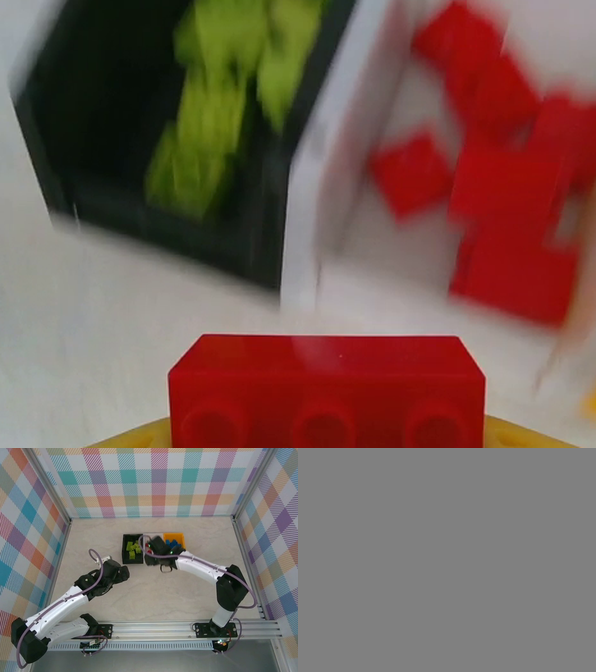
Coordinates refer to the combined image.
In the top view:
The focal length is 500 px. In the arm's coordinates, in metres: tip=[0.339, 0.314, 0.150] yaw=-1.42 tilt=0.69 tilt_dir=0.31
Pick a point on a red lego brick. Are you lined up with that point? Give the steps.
Red lego brick: at (326, 440)
Going straight down, the gripper lands at: (325, 446)
Error right in the picture ≈ 0.003 m
Error up in the picture ≈ 0.004 m
Picture right, in the arm's axes = (cos(yaw), sin(yaw)) = (cos(-1.42), sin(-1.42)) = (0.150, -0.989)
Picture up, in the arm's axes = (-sin(yaw), cos(yaw)) = (0.989, 0.150)
Move = error right * picture right + error up * picture up = 0.003 * (0.150, -0.989) + 0.004 * (0.989, 0.150) = (0.004, -0.002) m
New position = tip + move = (0.339, 0.314) + (0.004, -0.002) = (0.343, 0.312) m
Distance to move = sqrt(0.004^2 + (-0.002)^2) = 0.004 m
Lined up (within 0.02 m)? 0.004 < 0.02, so yes
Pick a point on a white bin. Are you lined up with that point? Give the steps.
White bin: at (336, 178)
Going straight down, the gripper lands at: (325, 446)
Error right in the picture ≈ -0.004 m
Error up in the picture ≈ 0.085 m
Picture right, in the arm's axes = (cos(yaw), sin(yaw)) = (cos(-1.42), sin(-1.42)) = (0.150, -0.989)
Picture up, in the arm's axes = (-sin(yaw), cos(yaw)) = (0.989, 0.150)
Move = error right * picture right + error up * picture up = -0.004 * (0.150, -0.989) + 0.085 * (0.989, 0.150) = (0.083, 0.017) m
New position = tip + move = (0.339, 0.314) + (0.083, 0.017) = (0.422, 0.331) m
Distance to move = sqrt(0.083^2 + 0.017^2) = 0.085 m
Lined up (within 0.02 m)? 0.085 >= 0.02, so no
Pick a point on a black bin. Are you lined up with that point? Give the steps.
Black bin: at (107, 116)
Going straight down, the gripper lands at: (325, 446)
Error right in the picture ≈ -0.116 m
Error up in the picture ≈ 0.134 m
Picture right, in the arm's axes = (cos(yaw), sin(yaw)) = (cos(-1.42), sin(-1.42)) = (0.150, -0.989)
Picture up, in the arm's axes = (-sin(yaw), cos(yaw)) = (0.989, 0.150)
Move = error right * picture right + error up * picture up = -0.116 * (0.150, -0.989) + 0.134 * (0.989, 0.150) = (0.115, 0.135) m
New position = tip + move = (0.339, 0.314) + (0.115, 0.135) = (0.454, 0.449) m
Distance to move = sqrt(0.115^2 + 0.135^2) = 0.177 m
Lined up (within 0.02 m)? 0.177 >= 0.02, so no
